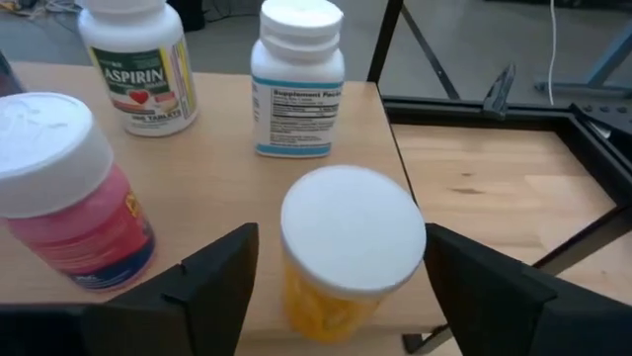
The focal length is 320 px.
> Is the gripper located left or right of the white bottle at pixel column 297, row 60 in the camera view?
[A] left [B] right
B
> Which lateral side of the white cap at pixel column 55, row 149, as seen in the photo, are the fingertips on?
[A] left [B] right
B
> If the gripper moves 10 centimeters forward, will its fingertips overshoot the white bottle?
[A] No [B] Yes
B
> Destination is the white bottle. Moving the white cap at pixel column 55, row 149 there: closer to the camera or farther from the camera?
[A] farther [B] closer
A
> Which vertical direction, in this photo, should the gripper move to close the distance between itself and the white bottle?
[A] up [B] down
A
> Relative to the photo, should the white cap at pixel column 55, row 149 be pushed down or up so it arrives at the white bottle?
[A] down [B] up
B
